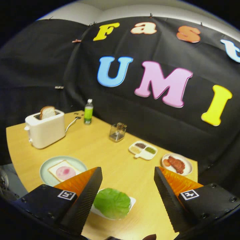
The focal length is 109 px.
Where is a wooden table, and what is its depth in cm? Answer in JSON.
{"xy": [105, 150], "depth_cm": 58.8}
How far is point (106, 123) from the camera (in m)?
0.939
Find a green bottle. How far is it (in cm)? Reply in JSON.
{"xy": [88, 112], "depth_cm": 77.7}
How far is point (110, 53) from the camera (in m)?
0.750
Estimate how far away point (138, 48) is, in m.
0.644
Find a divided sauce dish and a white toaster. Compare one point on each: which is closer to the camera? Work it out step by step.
Divided sauce dish: at (142, 150), depth: about 63.3 cm
White toaster: at (45, 130), depth: about 40.7 cm
Comparison: 40.7 < 63.3
Answer: white toaster
